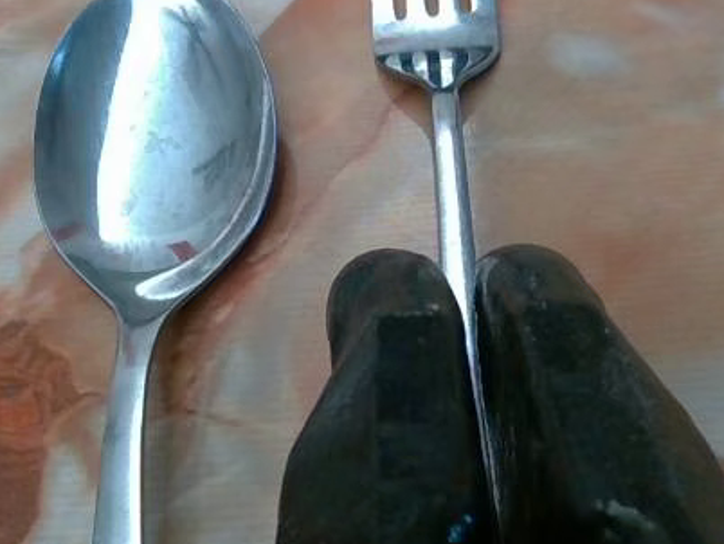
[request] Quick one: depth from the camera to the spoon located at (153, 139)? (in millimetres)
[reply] 111mm
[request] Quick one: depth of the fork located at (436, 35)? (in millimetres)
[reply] 125mm
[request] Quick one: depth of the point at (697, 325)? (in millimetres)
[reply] 100mm
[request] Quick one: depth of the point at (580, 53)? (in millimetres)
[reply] 129mm
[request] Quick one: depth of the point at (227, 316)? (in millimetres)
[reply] 109mm
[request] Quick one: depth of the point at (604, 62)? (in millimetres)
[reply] 127mm
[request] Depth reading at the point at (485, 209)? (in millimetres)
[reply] 114mm
